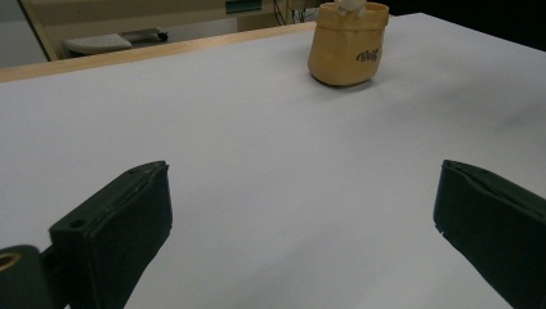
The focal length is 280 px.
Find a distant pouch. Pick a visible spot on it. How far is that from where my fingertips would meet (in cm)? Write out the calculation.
Where the fingertips would meet: at (297, 172), depth ≈ 11.4 cm
Distant pouch: at (348, 44), depth ≈ 28.9 cm
Forward = object depth − fingertip depth = 28.9 − 11.4 = 17.5 cm
Right of the fingertips ≈ 6.8 cm
Down from the fingertips ≈ -12.2 cm
Distance = √(forward² + right² + down²) = √(17.5² + 6.8² + (-12.2)²) = 22.4 cm
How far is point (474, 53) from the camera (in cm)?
44.0
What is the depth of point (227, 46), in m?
0.407
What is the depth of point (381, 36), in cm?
30.0
